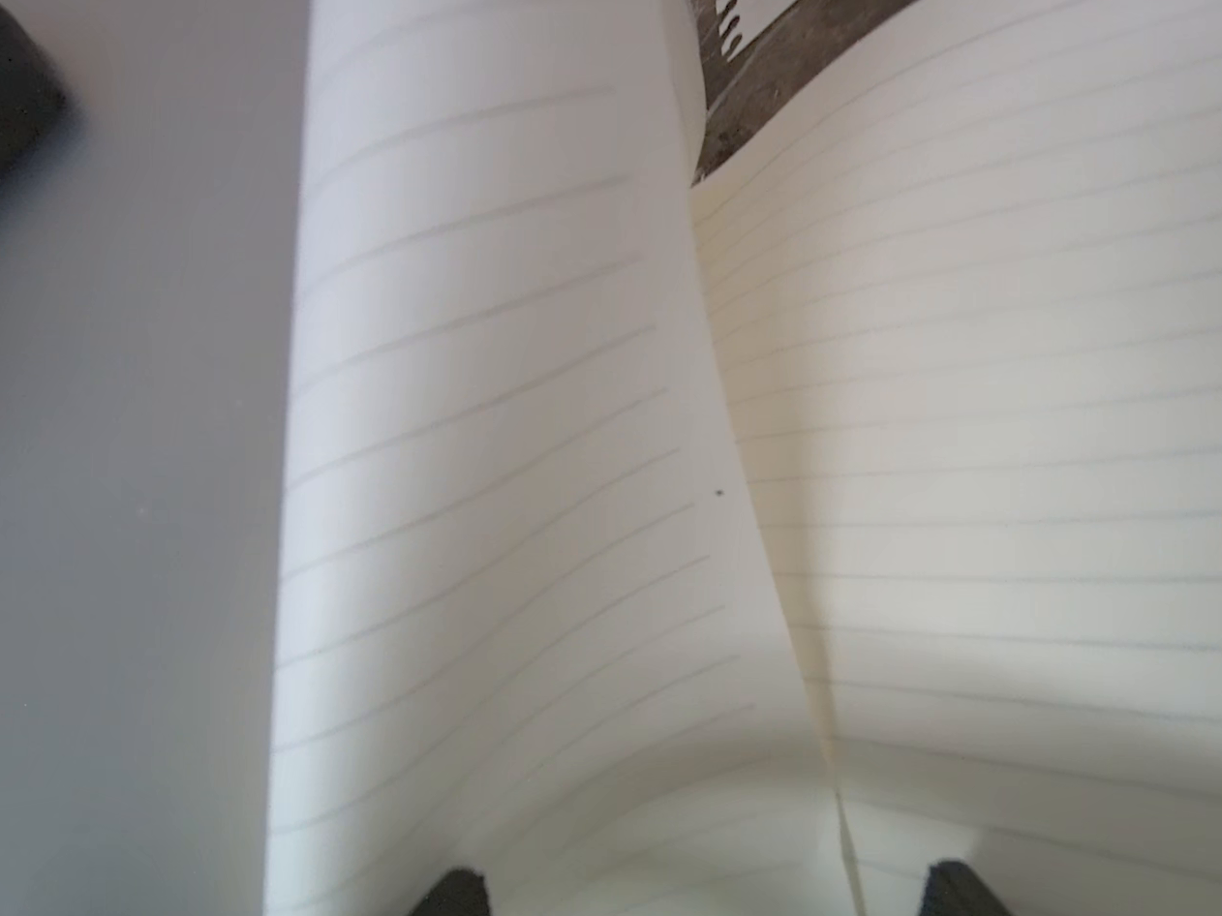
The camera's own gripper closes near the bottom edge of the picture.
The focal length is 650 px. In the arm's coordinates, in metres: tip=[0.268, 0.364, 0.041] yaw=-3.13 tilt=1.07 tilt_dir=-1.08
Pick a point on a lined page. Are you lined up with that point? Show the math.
Lined page: at (1139, 348)
Where the gripper would land if lowered straight down: (782, 893)
Error right in the image ≈ 0.069 m
Error up in the image ≈ 0.073 m
Image right, in the arm's axes = (cos(yaw), sin(yaw)) = (cos(-3.13), sin(-3.13)) = (-1.000, -0.012)
Image up, in the arm's axes = (-sin(yaw), cos(yaw)) = (0.012, -1.000)
Move = error right * image right + error up * image up = 0.069 * (-1.000, -0.012) + 0.073 * (0.012, -1.000) = (-0.068, -0.074) m
New position = tip + move = (0.268, 0.364) + (-0.068, -0.074) = (0.200, 0.290) m
Distance to move = sqrt((-0.068)^2 + (-0.074)^2) = 0.100 m
Lined up (within 0.02 m)? 0.100 >= 0.02, so no
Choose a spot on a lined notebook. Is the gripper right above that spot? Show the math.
Lined notebook: at (991, 485)
Where the gripper would land if lowered straight down: (782, 893)
Error right in the image ≈ 0.043 m
Error up in the image ≈ 0.059 m
Image right, in the arm's axes = (cos(yaw), sin(yaw)) = (cos(-3.13), sin(-3.13)) = (-1.000, -0.012)
Image up, in the arm's axes = (-sin(yaw), cos(yaw)) = (0.012, -1.000)
Move = error right * image right + error up * image up = 0.043 * (-1.000, -0.012) + 0.059 * (0.012, -1.000) = (-0.042, -0.060) m
New position = tip + move = (0.268, 0.364) + (-0.042, -0.060) = (0.226, 0.304) m
Distance to move = sqrt((-0.042)^2 + (-0.060)^2) = 0.073 m
Lined up (within 0.02 m)? 0.073 >= 0.02, so no
